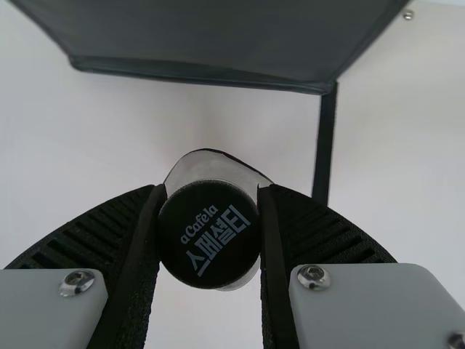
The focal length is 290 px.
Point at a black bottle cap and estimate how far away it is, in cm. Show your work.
Location: (208, 229)
Endpoints: (209, 179), (209, 288)
Apparent span = 288 − 179 = 109 px
Real span ≈ 3.7 cm
Depth = focal length × real span / apparent span = 290 × 3.7 / 109 = 9.8 cm
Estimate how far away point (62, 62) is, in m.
0.323
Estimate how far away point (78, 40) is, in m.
0.266
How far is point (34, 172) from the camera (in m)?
0.310
